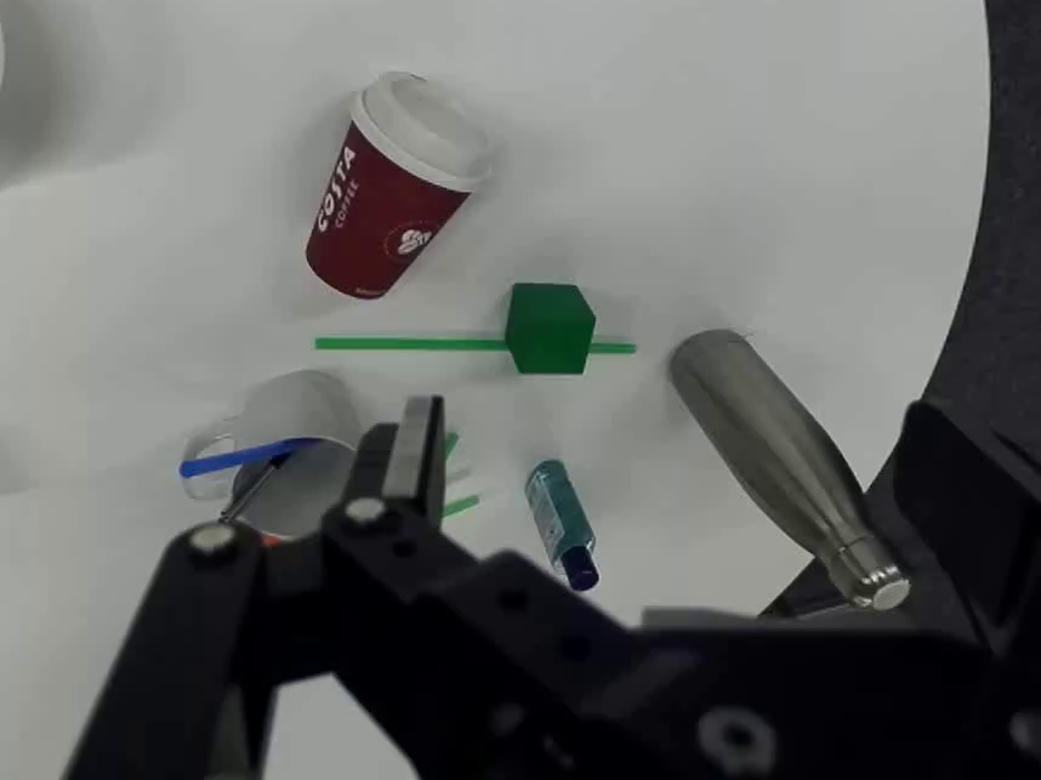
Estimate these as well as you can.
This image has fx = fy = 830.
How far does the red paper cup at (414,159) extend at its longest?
approx. 13.4 cm
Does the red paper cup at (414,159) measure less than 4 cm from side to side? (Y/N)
N
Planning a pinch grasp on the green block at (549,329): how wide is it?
approx. 6.3 cm
